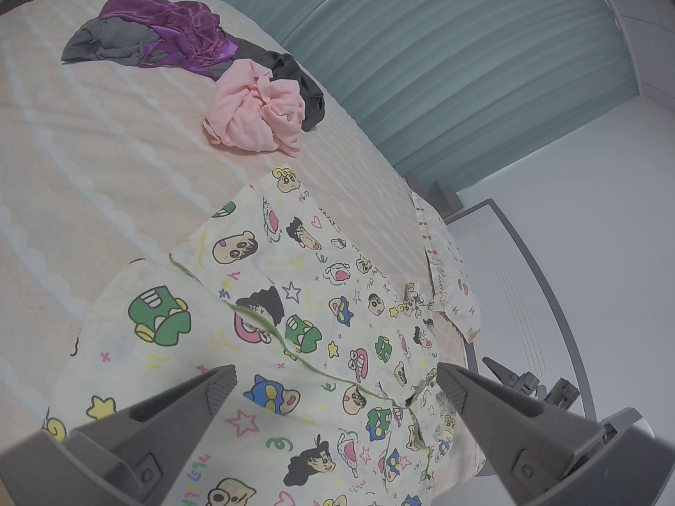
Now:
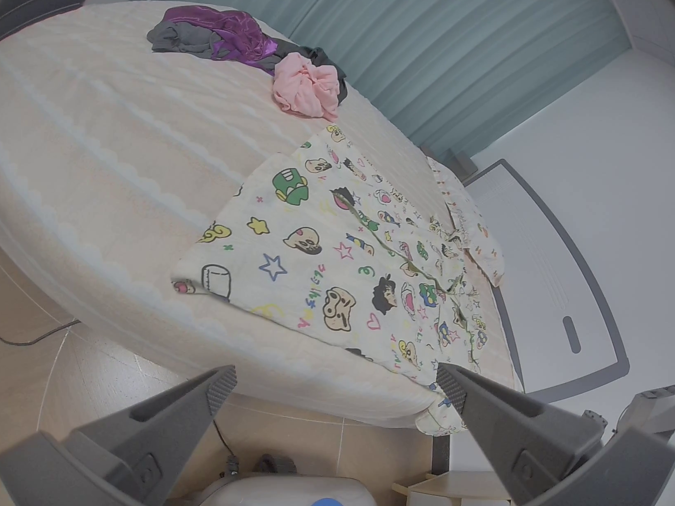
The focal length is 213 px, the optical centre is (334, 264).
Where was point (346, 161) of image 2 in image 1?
[293, 224]
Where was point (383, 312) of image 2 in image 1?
[302, 484]
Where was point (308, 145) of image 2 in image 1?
[230, 209]
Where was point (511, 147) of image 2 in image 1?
[501, 186]
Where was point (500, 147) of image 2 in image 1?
[490, 185]
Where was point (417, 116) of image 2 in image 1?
[406, 144]
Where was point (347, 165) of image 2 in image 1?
[293, 231]
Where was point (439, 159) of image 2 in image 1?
[423, 192]
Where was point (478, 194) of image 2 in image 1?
[461, 235]
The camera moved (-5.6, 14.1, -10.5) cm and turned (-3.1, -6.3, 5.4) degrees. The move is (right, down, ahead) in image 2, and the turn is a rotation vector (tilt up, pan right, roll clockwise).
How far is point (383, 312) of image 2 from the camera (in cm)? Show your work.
In image 1: (302, 484)
Lens distortion: too large to triangulate
Depth ≈ 26.4 cm
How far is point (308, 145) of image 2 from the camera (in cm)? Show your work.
In image 1: (230, 209)
Lens distortion: too large to triangulate
Depth ≈ 33.8 cm
